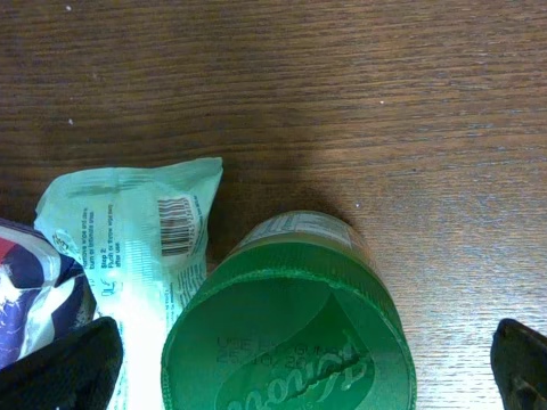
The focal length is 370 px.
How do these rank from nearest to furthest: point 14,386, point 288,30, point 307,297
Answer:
point 14,386 → point 307,297 → point 288,30

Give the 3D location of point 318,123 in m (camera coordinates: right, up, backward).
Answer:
(0.021, 0.037, -0.165)

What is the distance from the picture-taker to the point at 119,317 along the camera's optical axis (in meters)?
0.138

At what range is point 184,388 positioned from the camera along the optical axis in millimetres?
96

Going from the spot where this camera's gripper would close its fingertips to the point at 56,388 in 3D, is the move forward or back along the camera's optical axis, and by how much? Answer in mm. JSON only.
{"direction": "back", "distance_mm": 19}

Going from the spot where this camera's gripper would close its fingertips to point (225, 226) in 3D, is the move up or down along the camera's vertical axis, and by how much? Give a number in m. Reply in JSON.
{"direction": "up", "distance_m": 0.024}

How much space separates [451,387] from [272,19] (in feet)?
0.633

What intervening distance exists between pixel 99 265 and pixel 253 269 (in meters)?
0.071

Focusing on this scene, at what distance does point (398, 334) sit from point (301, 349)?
0.94 inches

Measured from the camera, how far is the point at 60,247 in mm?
138

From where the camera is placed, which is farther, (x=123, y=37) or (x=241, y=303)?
(x=123, y=37)

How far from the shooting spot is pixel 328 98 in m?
0.163

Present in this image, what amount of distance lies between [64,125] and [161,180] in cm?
6.8

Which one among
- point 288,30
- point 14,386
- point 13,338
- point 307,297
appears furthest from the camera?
point 288,30

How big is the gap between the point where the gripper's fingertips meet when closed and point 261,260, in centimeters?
2.3

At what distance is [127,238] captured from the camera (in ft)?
0.449

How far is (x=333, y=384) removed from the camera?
0.296 ft

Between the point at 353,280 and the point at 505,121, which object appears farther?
the point at 505,121

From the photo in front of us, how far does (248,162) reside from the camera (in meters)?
0.172

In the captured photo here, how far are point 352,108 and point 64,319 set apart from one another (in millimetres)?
154

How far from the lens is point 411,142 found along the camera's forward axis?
16.1 centimetres

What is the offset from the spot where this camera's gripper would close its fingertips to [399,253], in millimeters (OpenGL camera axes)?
(52, 12, -74)

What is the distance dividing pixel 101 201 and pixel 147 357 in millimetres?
62

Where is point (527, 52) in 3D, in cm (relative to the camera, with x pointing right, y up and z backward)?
(10.9, 6.5, -14.9)

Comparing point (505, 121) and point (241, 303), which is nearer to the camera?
point (241, 303)

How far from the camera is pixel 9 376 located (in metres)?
0.069

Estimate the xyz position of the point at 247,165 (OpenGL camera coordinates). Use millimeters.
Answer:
(-11, 18, -173)
